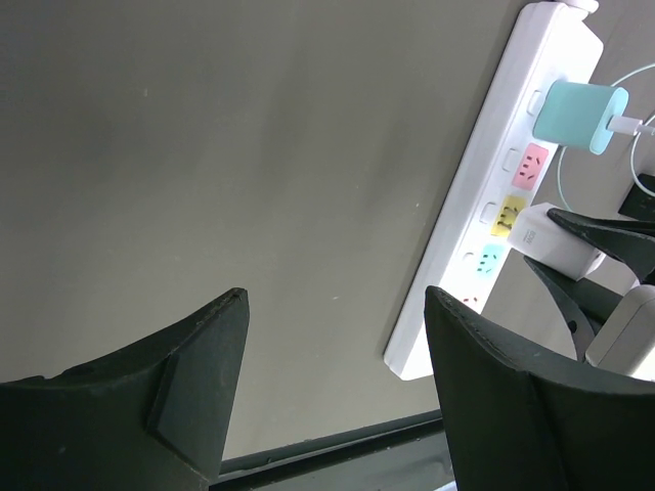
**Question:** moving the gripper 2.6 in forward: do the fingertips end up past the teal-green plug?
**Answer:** Nope

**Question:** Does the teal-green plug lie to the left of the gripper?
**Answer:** Nope

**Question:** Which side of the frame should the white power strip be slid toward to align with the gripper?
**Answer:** Left

